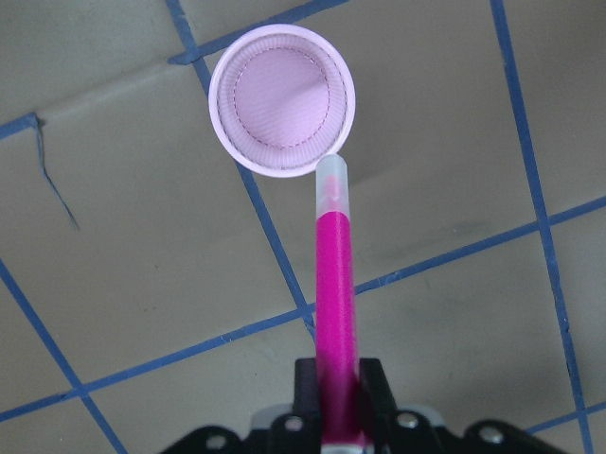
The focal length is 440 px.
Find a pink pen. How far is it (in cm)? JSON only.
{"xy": [335, 311], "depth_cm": 16.7}
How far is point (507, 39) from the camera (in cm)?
36.0
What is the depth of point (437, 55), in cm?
36.1
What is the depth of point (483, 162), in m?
0.391
